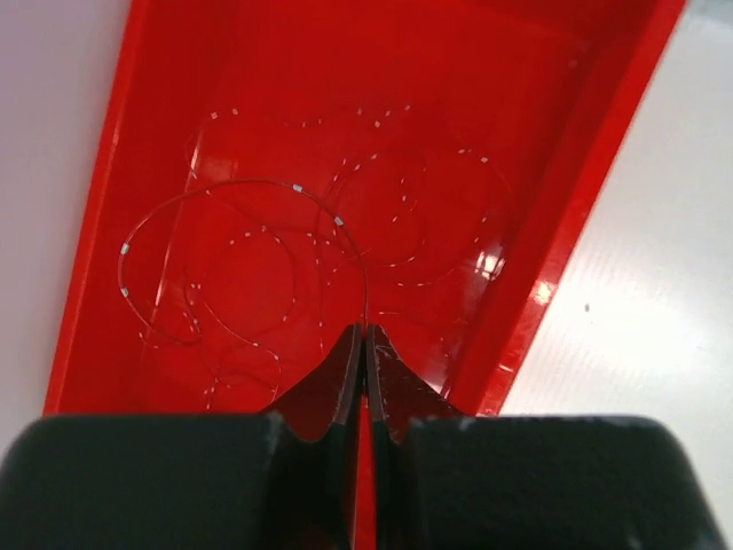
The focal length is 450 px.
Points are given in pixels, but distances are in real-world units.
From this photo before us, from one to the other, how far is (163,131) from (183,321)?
152 millimetres

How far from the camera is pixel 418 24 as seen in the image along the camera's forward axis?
0.300 metres

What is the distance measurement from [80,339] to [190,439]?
0.351m

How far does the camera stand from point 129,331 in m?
0.364

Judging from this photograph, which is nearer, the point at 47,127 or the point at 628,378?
the point at 628,378

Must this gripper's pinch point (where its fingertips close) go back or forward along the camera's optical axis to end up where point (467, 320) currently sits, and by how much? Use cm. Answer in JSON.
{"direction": "forward", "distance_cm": 17.3}

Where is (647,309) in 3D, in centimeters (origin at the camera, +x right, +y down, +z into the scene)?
(18.6, 1.9, 29.8)

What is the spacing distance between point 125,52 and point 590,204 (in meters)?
0.286

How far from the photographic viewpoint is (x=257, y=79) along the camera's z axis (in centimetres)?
32.9

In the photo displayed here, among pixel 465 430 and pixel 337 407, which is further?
pixel 337 407

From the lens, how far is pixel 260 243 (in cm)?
34.9

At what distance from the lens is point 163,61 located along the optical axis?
29.1 cm

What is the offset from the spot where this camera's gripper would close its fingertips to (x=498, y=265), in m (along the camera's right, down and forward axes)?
(0.091, -0.029, 0.162)

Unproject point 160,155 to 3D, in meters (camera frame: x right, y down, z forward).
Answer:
(-0.150, -0.091, 0.321)

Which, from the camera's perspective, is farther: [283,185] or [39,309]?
[39,309]

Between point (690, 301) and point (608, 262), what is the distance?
57 millimetres

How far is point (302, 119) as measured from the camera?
1.073 ft

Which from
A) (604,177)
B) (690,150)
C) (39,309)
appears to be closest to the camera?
(604,177)

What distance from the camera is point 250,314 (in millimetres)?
360

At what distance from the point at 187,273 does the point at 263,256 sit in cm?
7.0

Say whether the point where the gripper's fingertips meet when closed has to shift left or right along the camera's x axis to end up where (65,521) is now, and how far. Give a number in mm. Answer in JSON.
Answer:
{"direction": "left", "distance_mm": 18}

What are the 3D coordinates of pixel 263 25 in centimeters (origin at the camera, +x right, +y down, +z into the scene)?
(-7.6, -18.5, 32.2)

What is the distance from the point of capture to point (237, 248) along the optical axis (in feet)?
1.161

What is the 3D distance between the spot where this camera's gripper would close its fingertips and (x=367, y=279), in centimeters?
18.6

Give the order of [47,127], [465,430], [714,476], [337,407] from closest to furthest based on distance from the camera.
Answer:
[465,430] → [337,407] → [714,476] → [47,127]

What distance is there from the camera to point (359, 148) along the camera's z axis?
32.1 cm

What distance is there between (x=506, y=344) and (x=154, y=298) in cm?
28.5
